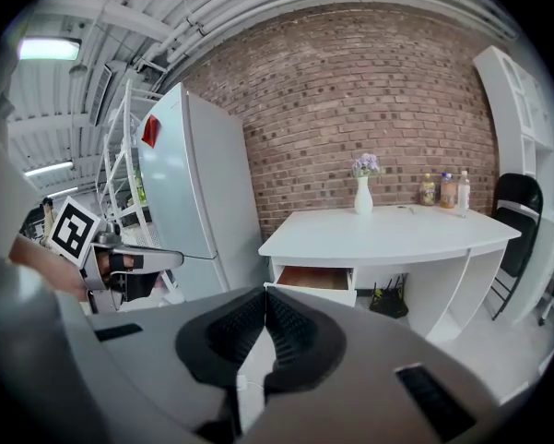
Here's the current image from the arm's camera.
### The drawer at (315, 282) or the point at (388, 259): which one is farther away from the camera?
drawer at (315, 282)

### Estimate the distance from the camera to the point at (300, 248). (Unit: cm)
48.4

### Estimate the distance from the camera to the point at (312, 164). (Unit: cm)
89.1

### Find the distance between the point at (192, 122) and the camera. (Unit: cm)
48.3

